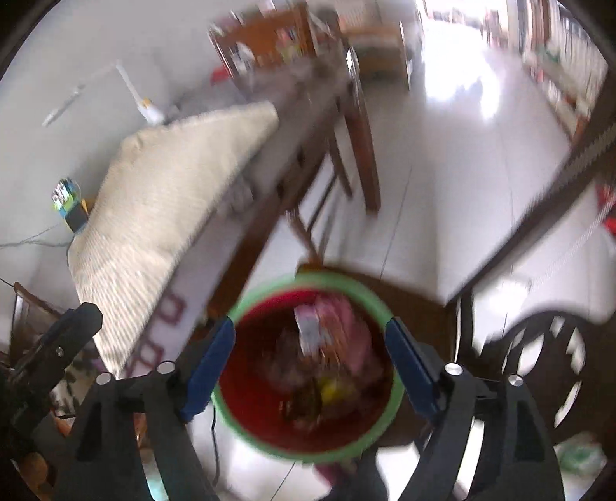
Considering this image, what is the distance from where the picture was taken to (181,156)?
47.2 cm

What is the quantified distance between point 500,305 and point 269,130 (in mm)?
1044

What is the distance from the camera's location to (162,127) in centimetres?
63.9

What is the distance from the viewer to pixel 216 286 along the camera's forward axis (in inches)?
11.32

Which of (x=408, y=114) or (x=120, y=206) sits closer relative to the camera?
(x=120, y=206)

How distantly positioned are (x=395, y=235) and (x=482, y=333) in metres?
0.587

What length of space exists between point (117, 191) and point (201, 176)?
45.1 centimetres

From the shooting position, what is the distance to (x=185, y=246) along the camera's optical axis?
32.1 cm

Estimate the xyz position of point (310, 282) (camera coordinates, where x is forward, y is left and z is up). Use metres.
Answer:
(0.318, -0.003, -0.042)

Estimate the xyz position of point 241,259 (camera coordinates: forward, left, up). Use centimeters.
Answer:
(31.7, 9.1, -1.2)

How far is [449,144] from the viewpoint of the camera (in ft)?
3.854

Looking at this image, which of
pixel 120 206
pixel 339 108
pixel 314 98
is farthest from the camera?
pixel 120 206

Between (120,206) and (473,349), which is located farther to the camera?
(120,206)

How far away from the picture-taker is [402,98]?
1501 mm

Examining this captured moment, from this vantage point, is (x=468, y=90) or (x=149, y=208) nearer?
(x=149, y=208)

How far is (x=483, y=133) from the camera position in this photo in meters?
1.139

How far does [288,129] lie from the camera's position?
1.213 ft

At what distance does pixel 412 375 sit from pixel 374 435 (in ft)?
0.705

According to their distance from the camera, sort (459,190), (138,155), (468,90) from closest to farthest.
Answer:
(138,155) < (459,190) < (468,90)

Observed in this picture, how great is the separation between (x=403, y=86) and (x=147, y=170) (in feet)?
6.669

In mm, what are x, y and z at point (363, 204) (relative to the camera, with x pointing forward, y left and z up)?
(1154, -273, 232)

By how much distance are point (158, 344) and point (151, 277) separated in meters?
0.116

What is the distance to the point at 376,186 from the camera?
3.103 ft
